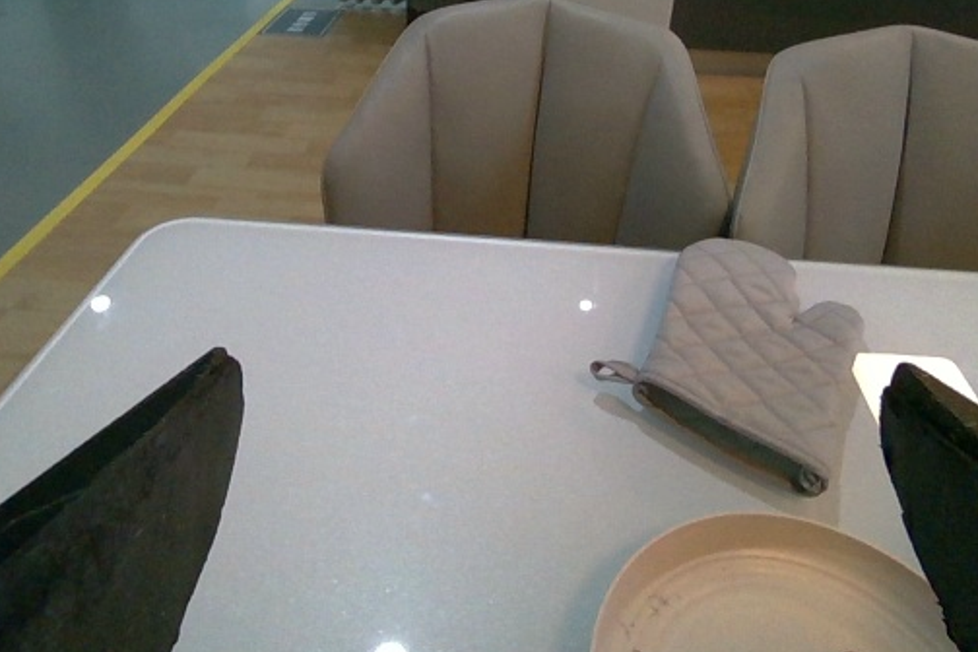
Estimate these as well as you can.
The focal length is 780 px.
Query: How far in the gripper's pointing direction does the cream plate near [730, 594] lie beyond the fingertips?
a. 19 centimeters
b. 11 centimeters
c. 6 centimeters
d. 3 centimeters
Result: a
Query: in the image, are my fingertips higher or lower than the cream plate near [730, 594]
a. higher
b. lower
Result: a
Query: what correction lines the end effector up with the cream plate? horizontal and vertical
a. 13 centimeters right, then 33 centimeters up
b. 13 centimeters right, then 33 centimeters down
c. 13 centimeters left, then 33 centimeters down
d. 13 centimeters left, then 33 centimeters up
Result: b
